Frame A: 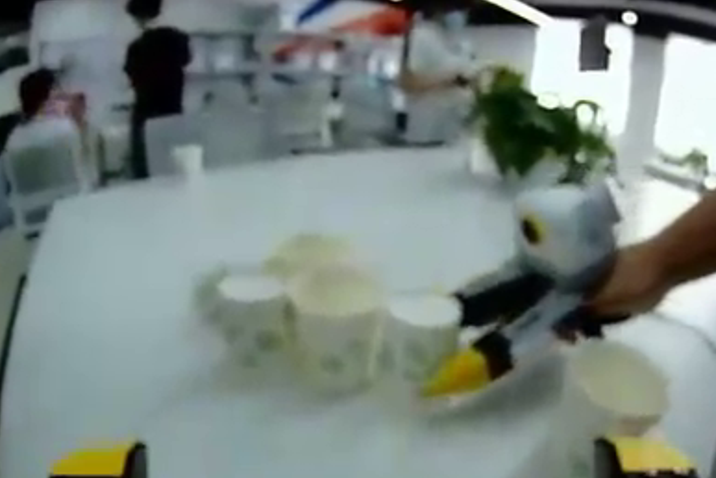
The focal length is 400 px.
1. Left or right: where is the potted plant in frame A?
Right.
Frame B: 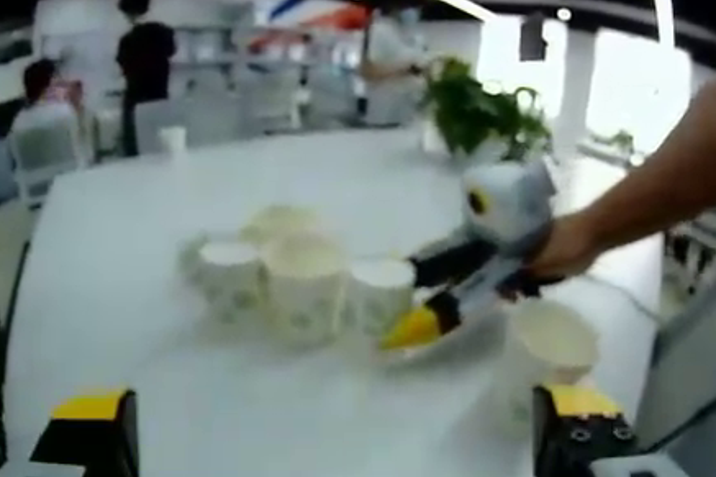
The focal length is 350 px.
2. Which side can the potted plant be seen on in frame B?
Right.
